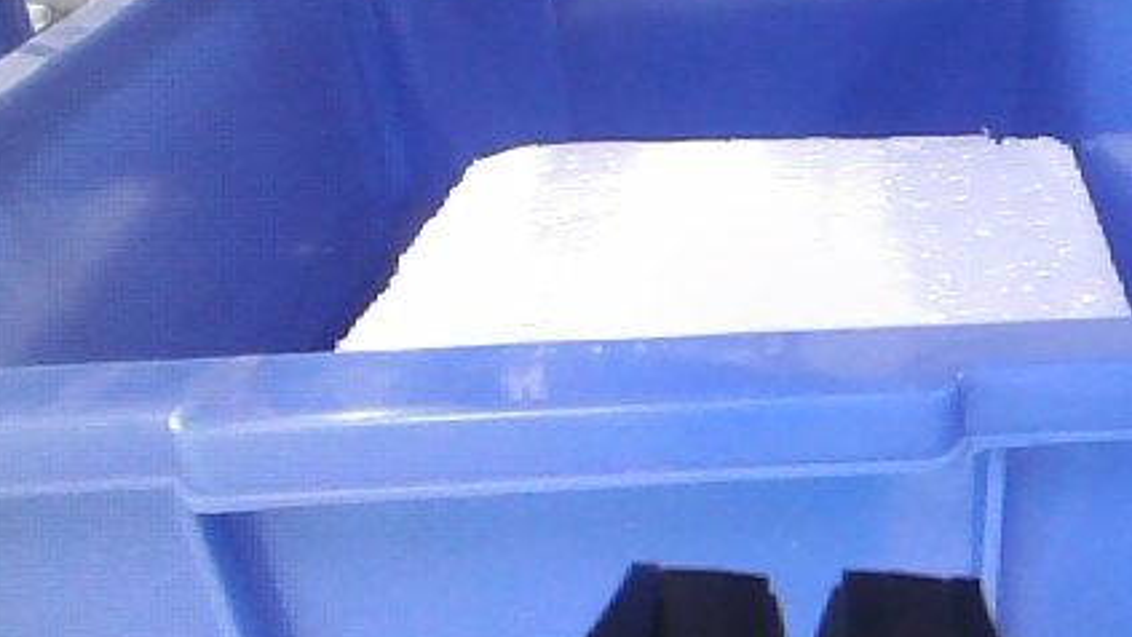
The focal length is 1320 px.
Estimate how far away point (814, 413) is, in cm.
20.1
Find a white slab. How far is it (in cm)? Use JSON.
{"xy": [742, 244], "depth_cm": 46.0}
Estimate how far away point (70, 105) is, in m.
0.354
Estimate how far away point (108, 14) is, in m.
0.391
